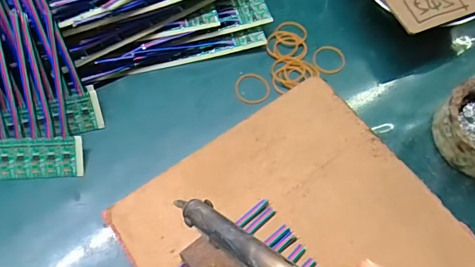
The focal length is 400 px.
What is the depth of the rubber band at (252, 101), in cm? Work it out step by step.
Endpoints: (234, 88), (270, 88)
Actual span ≈ 3.3 cm
Span in the image = 270 - 234 = 36 px
Depth = focal length · actual span / span in the image = 400 · 3.3 / 36 = 36.7 cm
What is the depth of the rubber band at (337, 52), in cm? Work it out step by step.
Endpoints: (312, 60), (345, 60)
Actual span ≈ 3.3 cm
Span in the image = 345 - 312 = 33 px
Depth = focal length · actual span / span in the image = 400 · 3.3 / 33 = 40.0 cm
